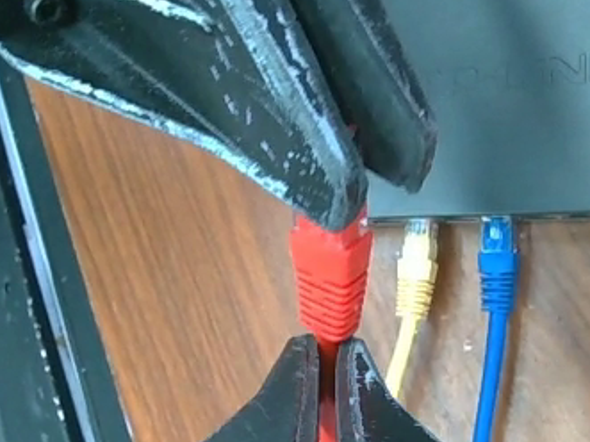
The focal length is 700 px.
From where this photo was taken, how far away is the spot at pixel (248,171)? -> Maybe 117 millimetres.
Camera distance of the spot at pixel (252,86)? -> Looks like 107 millimetres.
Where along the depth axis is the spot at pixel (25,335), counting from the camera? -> Depth: 379 millimetres.
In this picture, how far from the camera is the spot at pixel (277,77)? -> I'd say 101 millimetres.
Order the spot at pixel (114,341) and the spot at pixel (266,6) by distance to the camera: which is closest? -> The spot at pixel (266,6), I think.
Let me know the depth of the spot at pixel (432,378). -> Around 270 millimetres.
